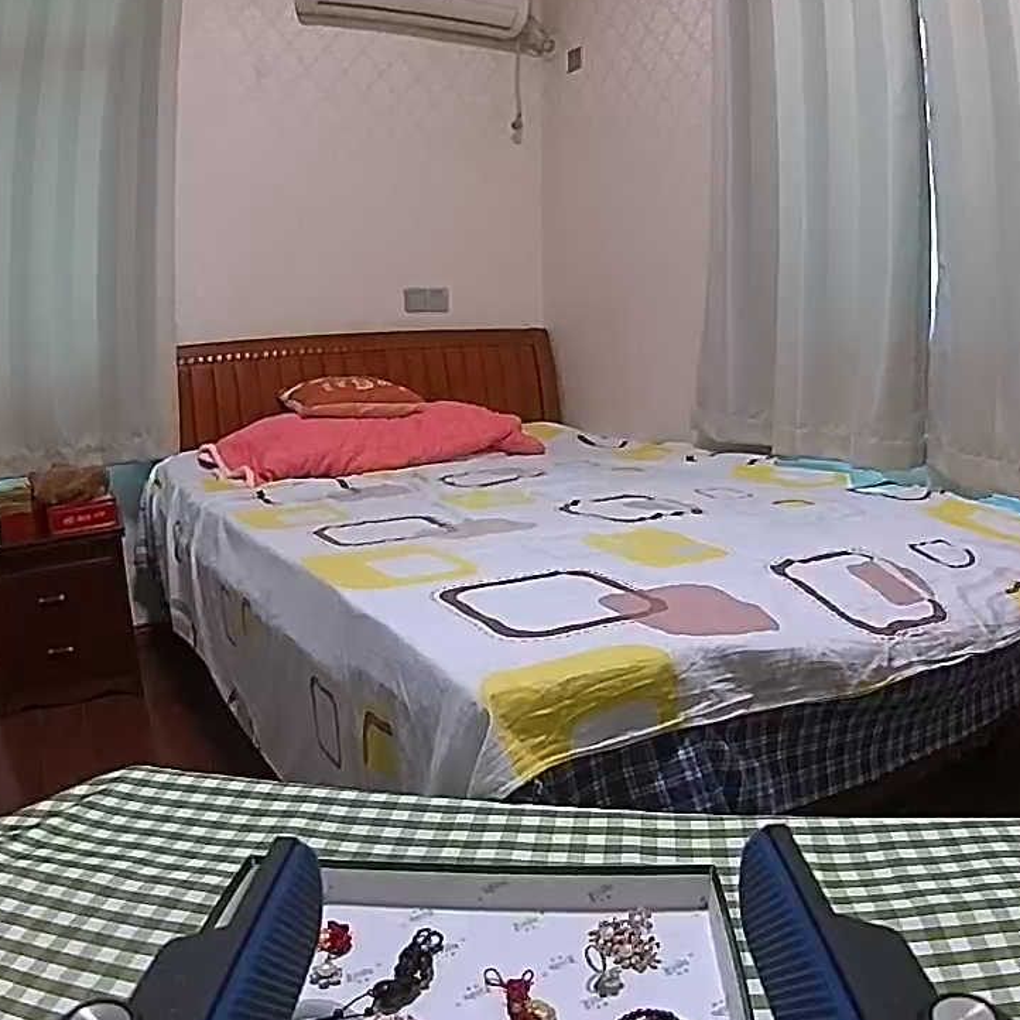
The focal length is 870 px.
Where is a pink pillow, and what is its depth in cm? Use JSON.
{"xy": [274, 448], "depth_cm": 225.9}
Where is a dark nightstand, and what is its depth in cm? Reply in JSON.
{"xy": [54, 601], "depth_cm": 210.4}
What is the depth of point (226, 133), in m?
2.341
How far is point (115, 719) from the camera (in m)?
2.102
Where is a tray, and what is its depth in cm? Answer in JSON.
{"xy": [533, 920], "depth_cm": 56.9}
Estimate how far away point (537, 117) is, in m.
2.902
